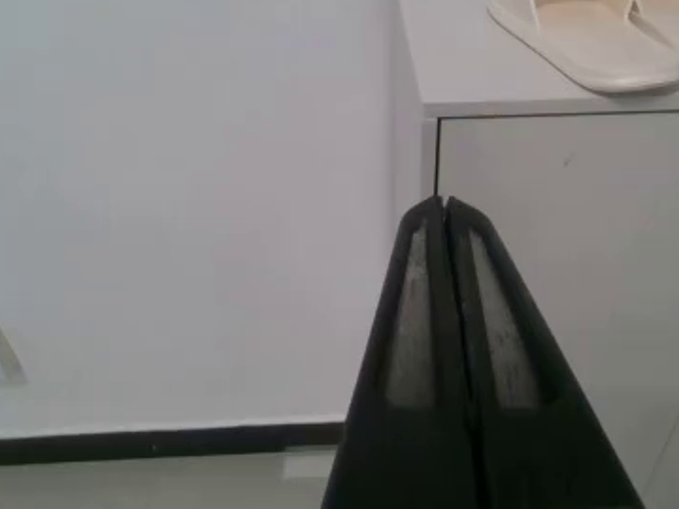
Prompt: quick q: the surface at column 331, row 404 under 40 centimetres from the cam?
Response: nope

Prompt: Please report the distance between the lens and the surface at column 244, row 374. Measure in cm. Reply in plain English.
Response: Roughly 84.5 centimetres from the viewpoint.

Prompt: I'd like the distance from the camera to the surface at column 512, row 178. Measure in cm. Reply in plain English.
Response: I'd say 35.6 centimetres.

